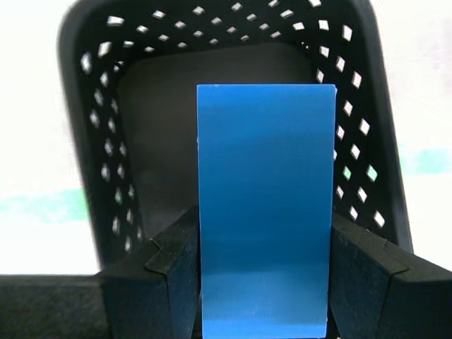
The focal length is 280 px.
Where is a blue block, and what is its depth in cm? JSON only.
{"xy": [265, 135], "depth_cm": 8.4}
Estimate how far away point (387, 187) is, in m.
0.13
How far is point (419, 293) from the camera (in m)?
0.05
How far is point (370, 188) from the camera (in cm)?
14.3
